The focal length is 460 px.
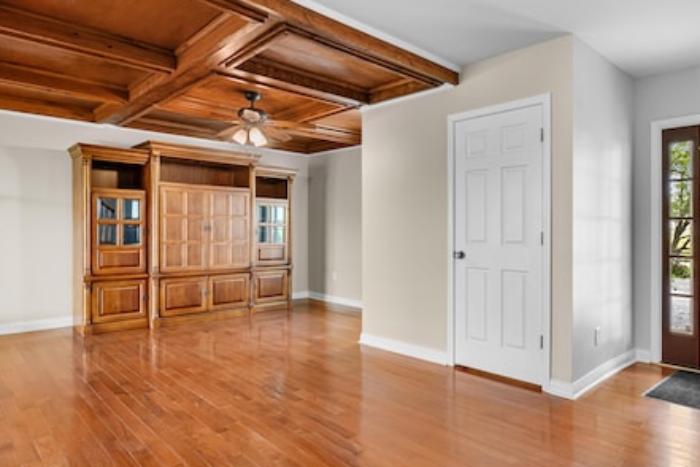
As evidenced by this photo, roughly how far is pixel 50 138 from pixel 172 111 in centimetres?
152

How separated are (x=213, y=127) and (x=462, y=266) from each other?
14.0 ft

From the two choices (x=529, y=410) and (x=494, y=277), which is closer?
(x=529, y=410)

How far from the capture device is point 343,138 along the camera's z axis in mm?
6547

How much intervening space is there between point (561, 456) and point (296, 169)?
20.8 feet

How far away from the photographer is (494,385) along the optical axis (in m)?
3.48

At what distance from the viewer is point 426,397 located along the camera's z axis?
10.7 feet

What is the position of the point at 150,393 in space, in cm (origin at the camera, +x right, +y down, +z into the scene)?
(-143, 115, 345)

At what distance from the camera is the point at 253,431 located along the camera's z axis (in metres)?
2.76

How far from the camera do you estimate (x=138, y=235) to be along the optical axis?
18.9 ft

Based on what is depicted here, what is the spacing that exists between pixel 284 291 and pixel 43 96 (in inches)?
149

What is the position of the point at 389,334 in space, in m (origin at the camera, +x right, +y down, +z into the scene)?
(0.41, 0.99, 4.55)

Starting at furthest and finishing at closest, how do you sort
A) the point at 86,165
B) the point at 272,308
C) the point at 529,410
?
the point at 272,308 → the point at 86,165 → the point at 529,410

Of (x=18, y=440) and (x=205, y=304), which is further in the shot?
(x=205, y=304)

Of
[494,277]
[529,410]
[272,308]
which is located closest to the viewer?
[529,410]

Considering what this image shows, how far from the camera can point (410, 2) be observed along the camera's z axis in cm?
285

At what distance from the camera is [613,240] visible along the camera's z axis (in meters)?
3.70

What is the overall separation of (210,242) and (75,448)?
382 centimetres

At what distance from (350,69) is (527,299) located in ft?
7.83

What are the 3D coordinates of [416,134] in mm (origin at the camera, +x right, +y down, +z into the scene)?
(637, -932, 4299)

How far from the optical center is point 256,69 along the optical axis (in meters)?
3.84

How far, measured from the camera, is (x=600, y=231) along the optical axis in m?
3.52

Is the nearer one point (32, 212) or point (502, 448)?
point (502, 448)
